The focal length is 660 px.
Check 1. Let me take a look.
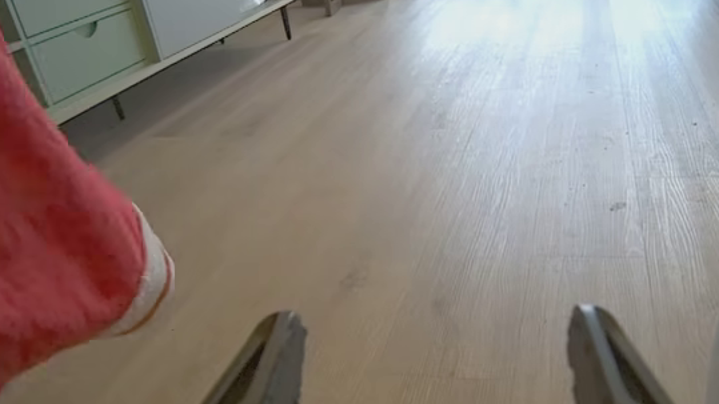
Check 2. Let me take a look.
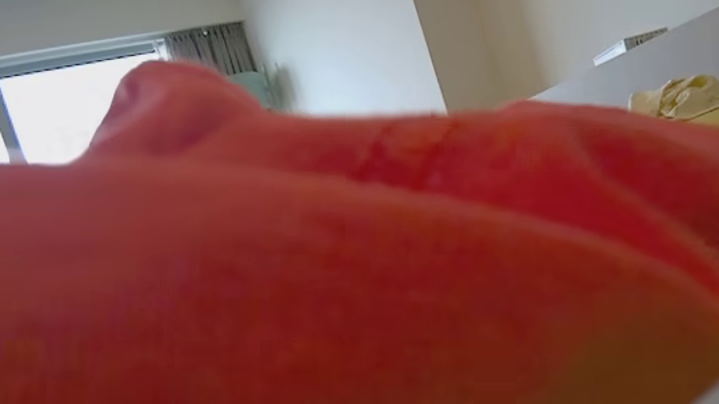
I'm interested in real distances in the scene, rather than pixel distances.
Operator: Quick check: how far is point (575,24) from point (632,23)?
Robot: Close to 0.23 m.
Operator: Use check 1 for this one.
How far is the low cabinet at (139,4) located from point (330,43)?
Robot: Around 0.87 m, point to point.
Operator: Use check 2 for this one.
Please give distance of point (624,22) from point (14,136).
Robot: The distance is about 3.14 m.
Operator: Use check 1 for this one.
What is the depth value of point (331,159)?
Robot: 1.55 m from the camera.
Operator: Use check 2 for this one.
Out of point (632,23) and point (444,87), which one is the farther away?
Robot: It's point (444,87).
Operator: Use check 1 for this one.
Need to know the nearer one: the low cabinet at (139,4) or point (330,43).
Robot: The low cabinet at (139,4) is nearer the lens.
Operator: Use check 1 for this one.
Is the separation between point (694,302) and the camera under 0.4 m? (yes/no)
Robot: No
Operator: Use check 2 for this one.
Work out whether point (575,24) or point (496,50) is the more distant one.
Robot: Point (496,50), it's more distant.
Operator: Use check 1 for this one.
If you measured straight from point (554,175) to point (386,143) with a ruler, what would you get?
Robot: ~0.44 m
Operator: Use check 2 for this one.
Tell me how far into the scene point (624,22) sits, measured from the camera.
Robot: I'd say 1.91 m.
